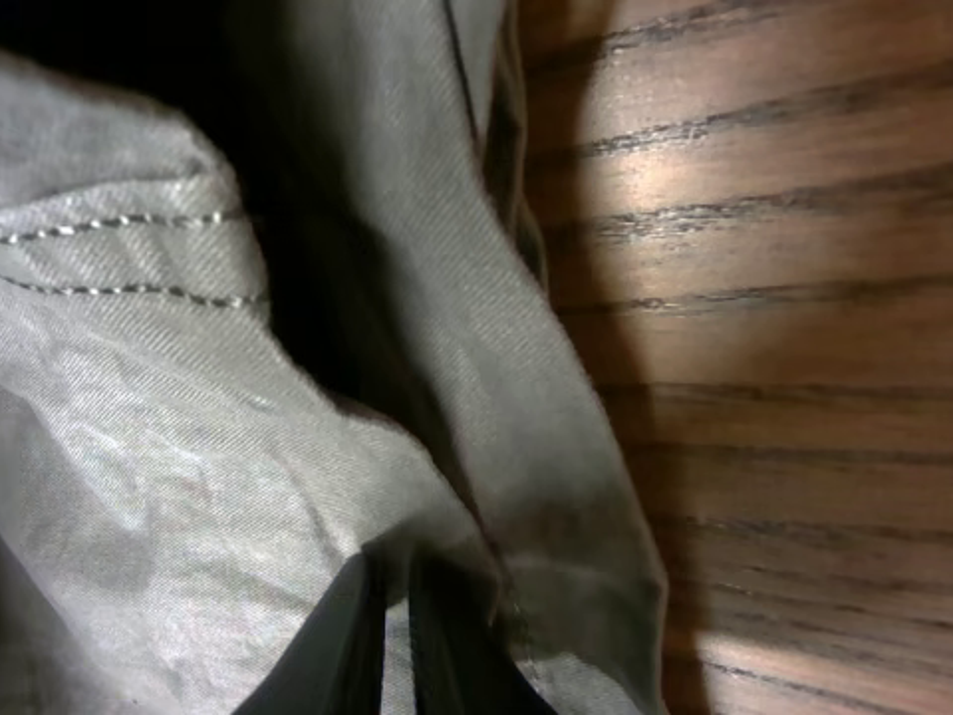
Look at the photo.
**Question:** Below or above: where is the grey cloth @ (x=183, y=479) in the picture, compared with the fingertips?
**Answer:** above

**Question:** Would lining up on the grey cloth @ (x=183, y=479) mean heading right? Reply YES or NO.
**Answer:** NO

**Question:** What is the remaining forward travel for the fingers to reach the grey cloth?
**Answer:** 17 mm

